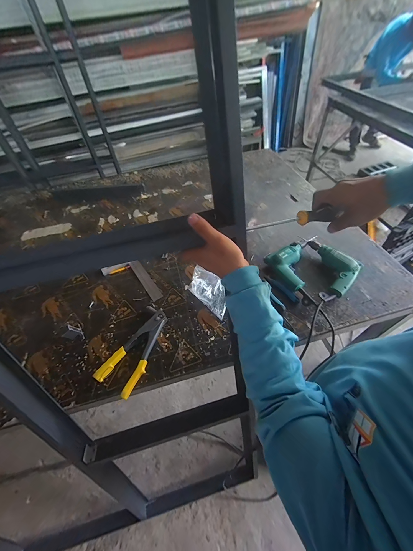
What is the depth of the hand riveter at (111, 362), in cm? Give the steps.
Endpoints: (152, 307), (100, 383)
Physical size ≈ 25.7 cm
Apparent size = √((152 - 100)² + (383 - 307)²) = 92 px
Focal length ≈ 220 px
Depth = focal length · physical size / apparent size = 220 · 25.7 / 92 = 61.5 cm
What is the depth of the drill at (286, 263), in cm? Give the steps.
Endpoints: (264, 262), (316, 237)
Physical size ≈ 19.9 cm
Apparent size = √((316 - 264)² + (262 - 237)²) = 58 px
Depth = focal length · physical size / apparent size = 220 · 19.9 / 58 = 75.5 cm
